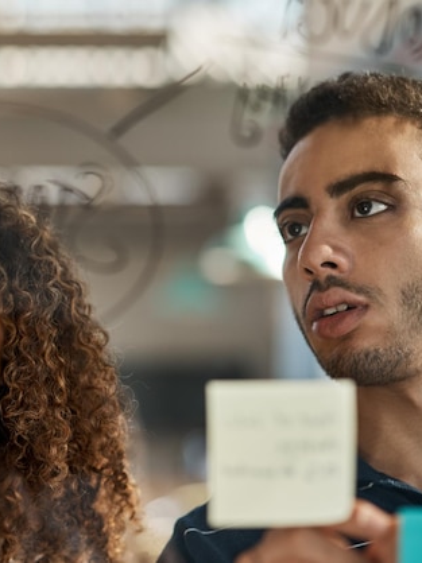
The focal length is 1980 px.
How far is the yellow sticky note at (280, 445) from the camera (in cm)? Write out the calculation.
Edge pixels: (206, 453), (356, 453)
Physical size ≈ 7.7 cm
Size in the image = 356 - 206 = 150 px
Depth = focal length * physical size / size in the image = 1980 * 7.7 / 150 = 101.6 cm
